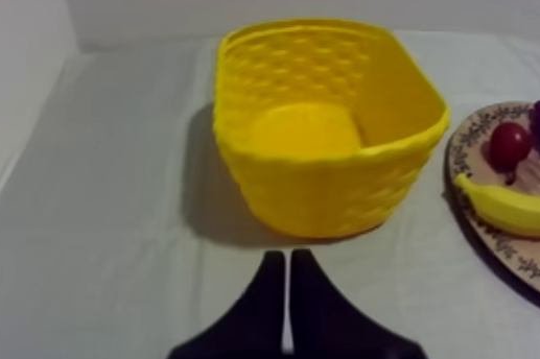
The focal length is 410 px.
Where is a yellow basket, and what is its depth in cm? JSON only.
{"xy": [331, 63], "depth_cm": 46.6}
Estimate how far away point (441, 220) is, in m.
0.37
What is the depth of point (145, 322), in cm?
30.8
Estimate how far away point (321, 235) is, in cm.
35.0
